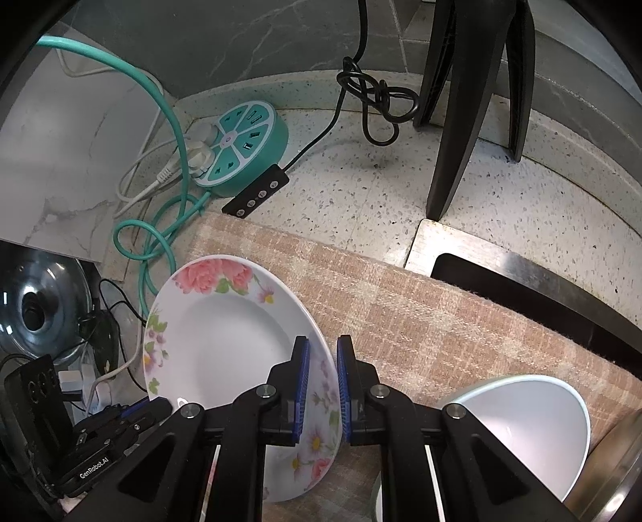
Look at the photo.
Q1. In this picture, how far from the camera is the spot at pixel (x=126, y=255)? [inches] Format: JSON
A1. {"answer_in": 9.0}

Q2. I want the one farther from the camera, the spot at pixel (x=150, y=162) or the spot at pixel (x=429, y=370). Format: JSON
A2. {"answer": "spot at pixel (x=150, y=162)"}

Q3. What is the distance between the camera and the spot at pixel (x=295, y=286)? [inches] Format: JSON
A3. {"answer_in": 6.4}

